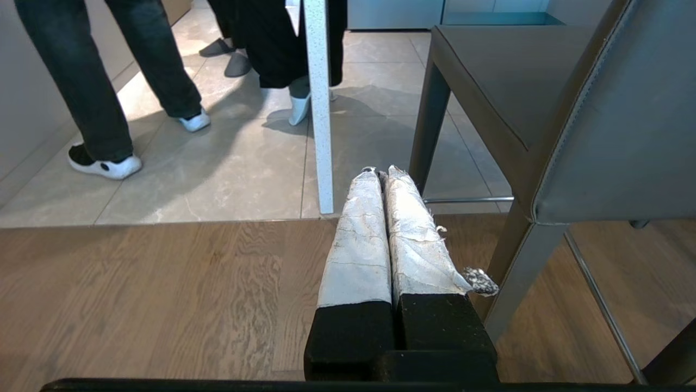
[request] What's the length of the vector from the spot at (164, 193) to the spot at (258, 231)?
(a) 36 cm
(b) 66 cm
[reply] (a)
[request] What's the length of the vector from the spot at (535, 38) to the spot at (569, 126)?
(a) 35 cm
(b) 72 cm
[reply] (a)
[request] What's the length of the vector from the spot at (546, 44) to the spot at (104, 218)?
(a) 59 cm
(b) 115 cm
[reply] (b)
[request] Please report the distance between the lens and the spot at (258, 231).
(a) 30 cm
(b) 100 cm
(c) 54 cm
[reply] (b)
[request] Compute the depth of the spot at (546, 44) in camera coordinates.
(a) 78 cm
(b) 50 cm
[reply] (b)
